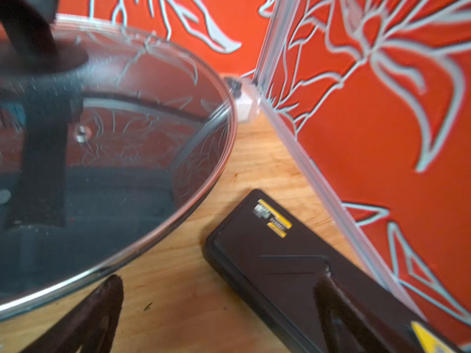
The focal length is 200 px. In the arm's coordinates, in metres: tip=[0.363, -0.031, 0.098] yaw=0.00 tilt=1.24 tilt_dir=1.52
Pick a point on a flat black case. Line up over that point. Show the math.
Flat black case: at (280, 259)
Spot straight below the gripper: (201, 320)
Error right in the image ≈ 0.063 m
Error up in the image ≈ 0.040 m
Image right, in the arm's axes = (cos(yaw), sin(yaw)) = (cos(0.00), sin(0.00)) = (1.000, 0.000)
Image up, in the arm's axes = (-sin(yaw), cos(yaw)) = (0.000, 1.000)
Move = error right × image right + error up × image up = 0.063 × (1.000, 0.000) + 0.040 × (0.000, 1.000) = (0.063, 0.040) m
New position = tip + move = (0.363, -0.031) + (0.063, 0.040) = (0.426, 0.009) m
Length of the move = √(0.063² + 0.040²) = 0.075 m
Lined up before moving (within 0.02 m)? 0.075 ≥ 0.02, so no
